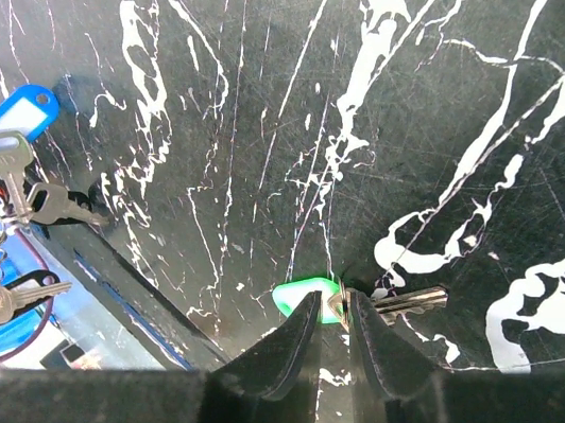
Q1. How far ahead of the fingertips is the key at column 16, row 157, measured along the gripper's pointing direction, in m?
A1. Roughly 0.109 m ahead of the tips.

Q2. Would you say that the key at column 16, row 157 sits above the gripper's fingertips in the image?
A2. Yes.

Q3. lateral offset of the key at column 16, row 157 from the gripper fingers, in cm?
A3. Roughly 18.3 cm left for the key at column 16, row 157.

